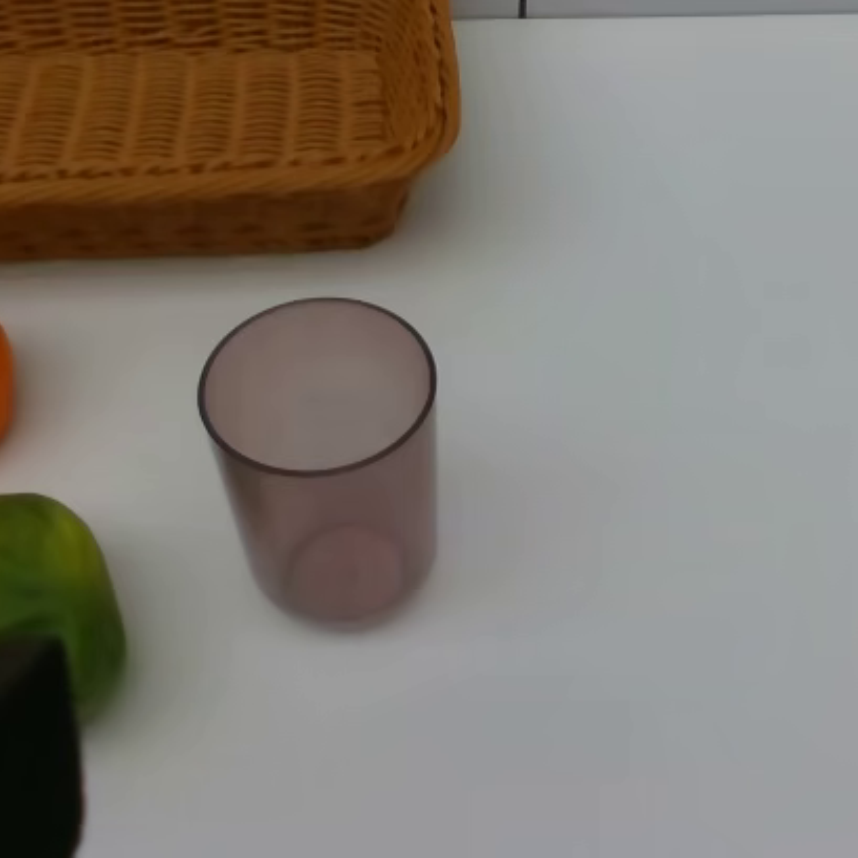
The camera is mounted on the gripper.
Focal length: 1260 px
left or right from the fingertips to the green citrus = left
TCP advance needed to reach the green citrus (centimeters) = 21.5
